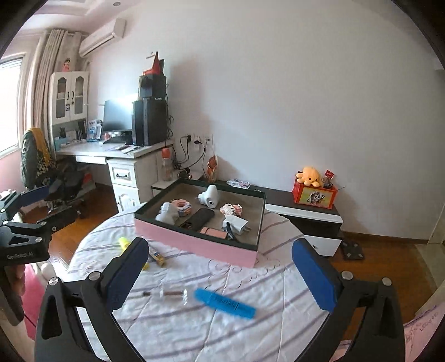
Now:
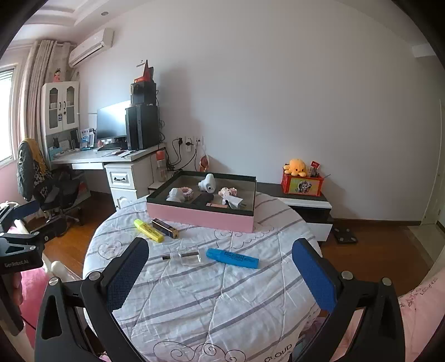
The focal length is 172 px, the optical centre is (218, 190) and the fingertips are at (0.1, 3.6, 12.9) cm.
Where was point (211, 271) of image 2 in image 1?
[196, 317]
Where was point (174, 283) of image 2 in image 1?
[152, 326]
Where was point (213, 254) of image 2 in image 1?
[202, 296]
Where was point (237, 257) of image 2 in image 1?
[229, 304]
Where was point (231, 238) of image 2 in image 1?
[227, 274]
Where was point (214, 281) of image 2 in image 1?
[198, 330]
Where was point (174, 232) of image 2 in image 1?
[161, 260]
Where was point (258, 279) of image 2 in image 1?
[251, 334]
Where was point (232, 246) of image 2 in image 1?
[227, 285]
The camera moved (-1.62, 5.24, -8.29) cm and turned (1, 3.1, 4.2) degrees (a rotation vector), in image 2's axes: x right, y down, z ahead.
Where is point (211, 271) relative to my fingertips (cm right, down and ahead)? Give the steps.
Match in image 1: (196, 317)
Lens distortion: too large to triangulate
Depth by eye ≈ 28.4 cm
Right of the camera ≈ -1.4 cm
Down from the camera ≈ 14.5 cm
From the fingertips = (right, down, depth) − fingertips = (-1.4, 14.5, 28.4) − (0.1, 3.6, 12.9) = (-1.5, 10.9, 15.5) cm
Between the fingers? no
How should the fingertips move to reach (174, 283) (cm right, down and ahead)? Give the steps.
Match in image 1: (152, 326)
Lens distortion: too large to triangulate
Depth by eye ≈ 25.4 cm
Right of the camera ≈ -7.6 cm
Down from the camera ≈ 15.6 cm
From the fingertips = (right, down, depth) − fingertips = (-7.6, 15.6, 25.4) − (0.1, 3.6, 12.9) = (-7.7, 12.0, 12.5) cm
Between the fingers? no
